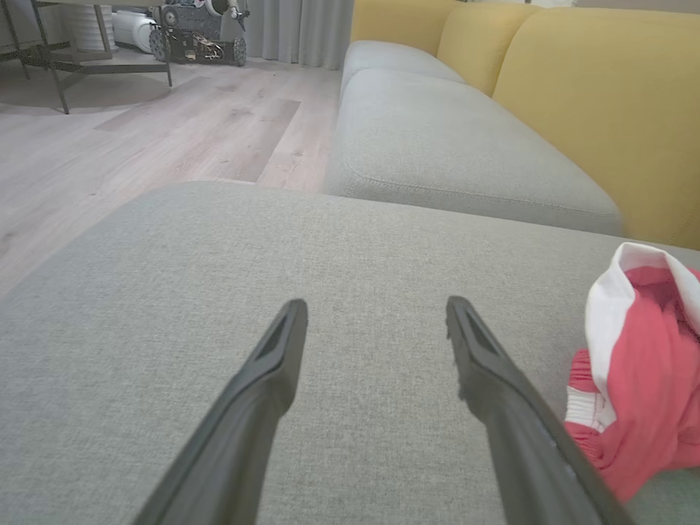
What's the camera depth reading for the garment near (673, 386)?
16.5 centimeters
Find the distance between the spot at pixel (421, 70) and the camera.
158.1 centimeters
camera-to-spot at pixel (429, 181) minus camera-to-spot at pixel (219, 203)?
20.0 centimeters
